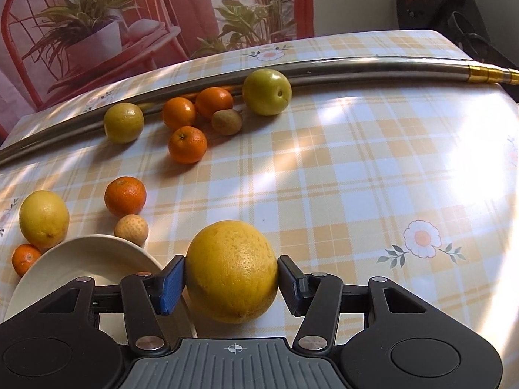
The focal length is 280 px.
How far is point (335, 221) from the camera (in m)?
0.192
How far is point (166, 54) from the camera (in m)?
0.665
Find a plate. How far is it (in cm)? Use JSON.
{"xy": [106, 258], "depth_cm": 20.3}
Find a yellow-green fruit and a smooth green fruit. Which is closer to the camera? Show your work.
Yellow-green fruit: at (231, 263), depth ~ 12.2 cm
Smooth green fruit: at (266, 87), depth ~ 24.4 cm
Depths: 12.2 < 24.4
Closer to the camera: yellow-green fruit
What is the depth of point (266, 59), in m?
0.349
